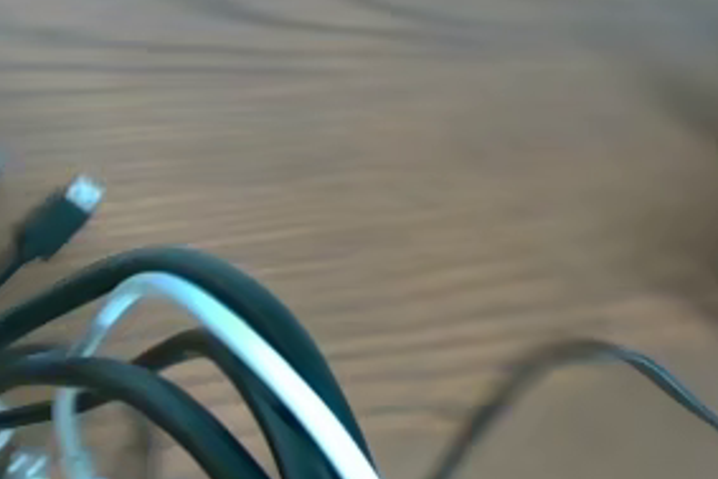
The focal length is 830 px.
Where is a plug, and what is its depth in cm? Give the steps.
Position in the image: (54, 221)
Endpoints: (19, 257), (95, 182)
Span in pixels = √((95 - 19)² + (257 - 182)²) = 107 px
True span ≈ 4.5 cm
Distance = focal length × true span / span in pixels = 830 × 4.5 / 107 = 34.9 cm
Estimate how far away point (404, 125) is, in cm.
42.7
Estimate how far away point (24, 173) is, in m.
0.336
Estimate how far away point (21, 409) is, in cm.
29.7
